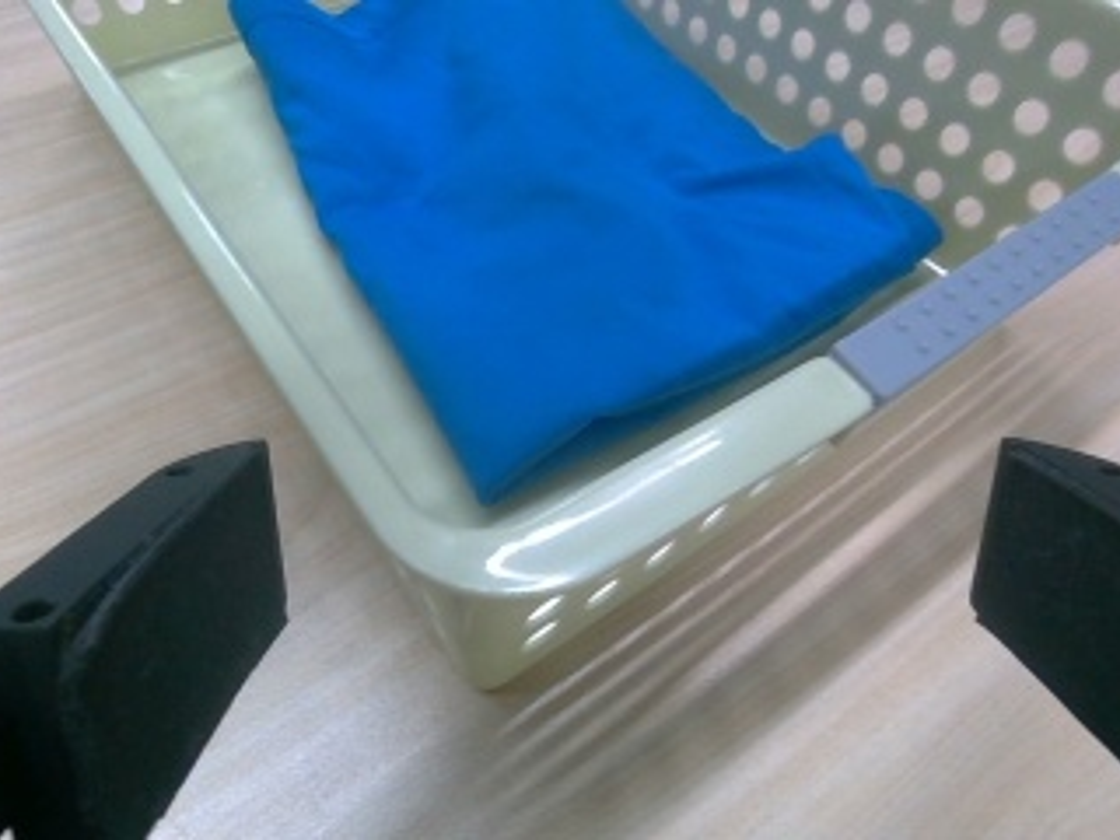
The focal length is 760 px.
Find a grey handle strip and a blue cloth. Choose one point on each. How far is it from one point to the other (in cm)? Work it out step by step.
Grey handle strip: pixel (908, 341), depth: about 11.0 cm
Blue cloth: pixel (596, 253), depth: about 20.4 cm
Gap across the image: about 5.2 cm
Depth gap = 20.4 - 11.0 = 9.4 cm
Total distance = sqrt(gap across the image^2 + depth gap^2) = sqrt(5.2^2 + 9.4^2) = 10.7 cm
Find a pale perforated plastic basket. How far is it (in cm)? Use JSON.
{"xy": [1037, 113], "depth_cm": 19.9}
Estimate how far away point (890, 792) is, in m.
0.15
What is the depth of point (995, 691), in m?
0.17
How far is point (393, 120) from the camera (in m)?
0.25
